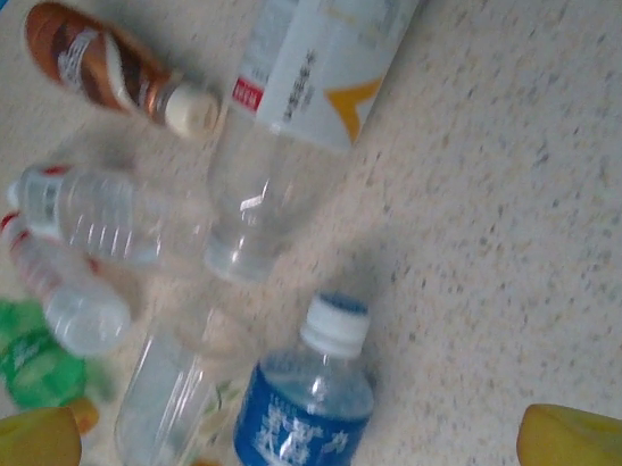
Tell me how far into the scene the green bottle at (42, 375) sits, measured from the camera. Answer in inches. Leave out the unit.
14.3
Any idea how wide the brown bottle at (85, 53) is? Answer in inches. Leave out the unit.
1.9
So how far away from us is the white-labelled bottle at (110, 215) in this picture? Answer in inches. Leave out the unit.
11.0
Where along the depth axis is the brown bottle at (85, 53), counting from the camera? Answer in inches. Leave out the unit.
11.4
